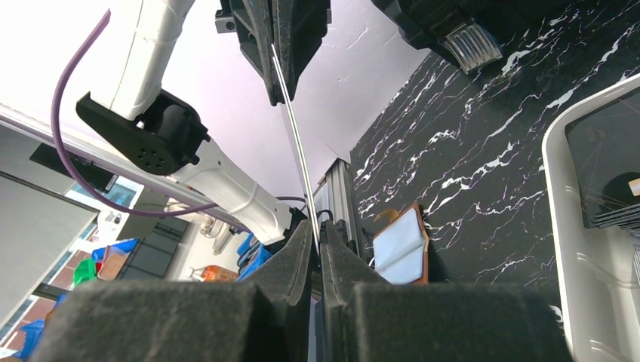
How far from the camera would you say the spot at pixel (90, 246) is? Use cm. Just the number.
265.3
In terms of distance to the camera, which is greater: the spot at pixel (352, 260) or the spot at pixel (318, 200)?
spot at pixel (318, 200)
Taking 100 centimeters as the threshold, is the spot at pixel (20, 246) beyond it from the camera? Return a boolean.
True
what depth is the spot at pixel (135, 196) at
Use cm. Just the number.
104.8
